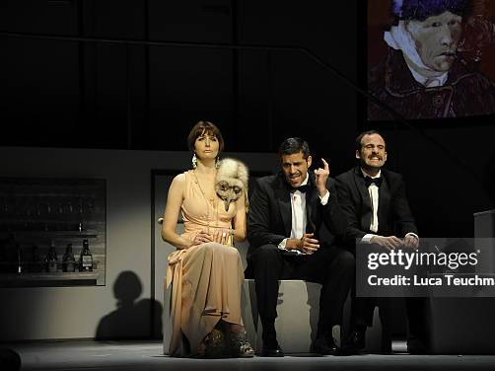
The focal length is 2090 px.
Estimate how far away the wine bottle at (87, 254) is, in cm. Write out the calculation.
Edges: (87, 238), (86, 271)
True size ≈ 22.8 cm
Apparent size = √((87 - 86)² + (271 - 238)²) = 33 px
Distance = focal length × true size / apparent size = 2090 × 22.8 / 33 = 1444.0 cm
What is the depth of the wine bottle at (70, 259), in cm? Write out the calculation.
Edges: (69, 243), (69, 272)
True size ≈ 20.3 cm
Apparent size = 272 - 243 = 29 px
Distance = focal length × true size / apparent size = 2090 × 20.3 / 29 = 1463.0 cm
